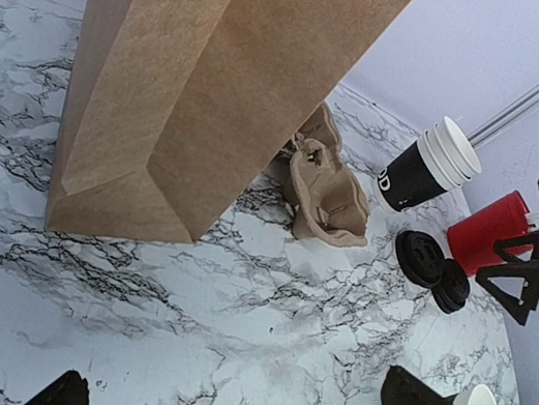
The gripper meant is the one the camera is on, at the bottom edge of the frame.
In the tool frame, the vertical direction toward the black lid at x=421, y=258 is down.
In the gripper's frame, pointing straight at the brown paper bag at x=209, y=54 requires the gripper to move up.
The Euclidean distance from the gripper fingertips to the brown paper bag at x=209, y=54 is 0.143 meters.
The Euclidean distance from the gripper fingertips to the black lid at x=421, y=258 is 0.417 meters.
